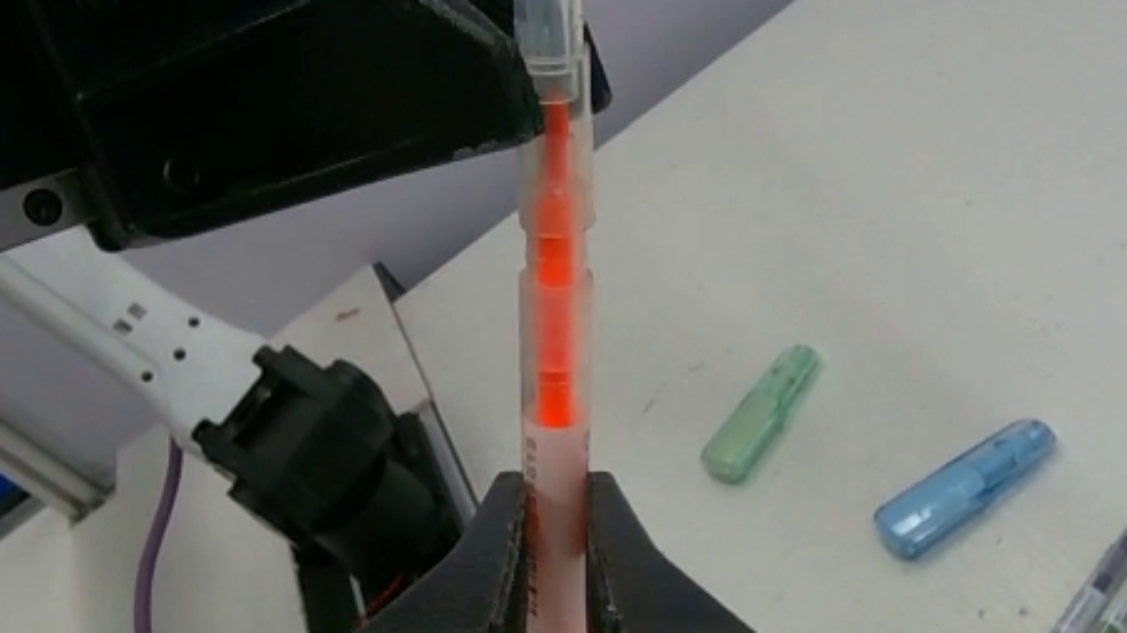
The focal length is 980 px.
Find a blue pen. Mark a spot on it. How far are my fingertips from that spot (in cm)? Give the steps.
Where the fingertips would meet: at (559, 475), depth ≈ 14.9 cm
Blue pen: at (949, 497), depth ≈ 41.8 cm
Ahead = object depth - fingertip depth = 41.8 - 14.9 = 26.9 cm
Right of the fingertips ≈ 16.5 cm
Down from the fingertips ≈ 4.2 cm
Total distance = √(ahead² + right² + down²) = √(26.9² + 16.5² + 4.2²) = 31.8 cm
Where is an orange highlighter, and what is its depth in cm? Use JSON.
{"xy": [557, 162], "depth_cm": 12.2}
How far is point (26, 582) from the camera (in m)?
0.760
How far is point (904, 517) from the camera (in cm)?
42.1
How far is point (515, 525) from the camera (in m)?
0.121
